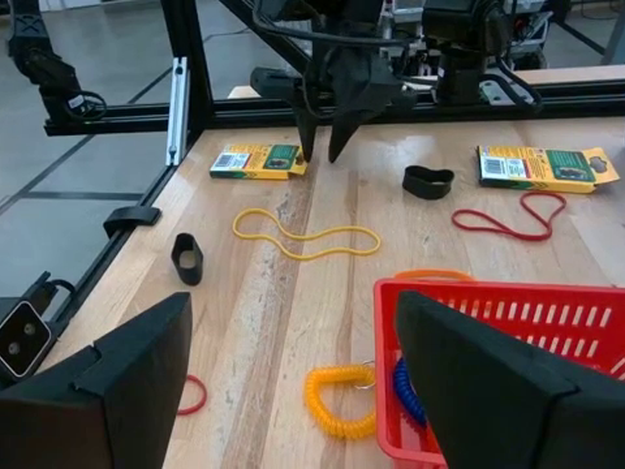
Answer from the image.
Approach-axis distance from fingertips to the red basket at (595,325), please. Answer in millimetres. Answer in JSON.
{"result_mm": 120}
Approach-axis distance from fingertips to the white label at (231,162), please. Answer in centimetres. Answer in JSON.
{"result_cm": 43.4}
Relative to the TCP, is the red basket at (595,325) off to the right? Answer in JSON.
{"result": true}
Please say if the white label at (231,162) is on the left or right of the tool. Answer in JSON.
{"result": "left"}
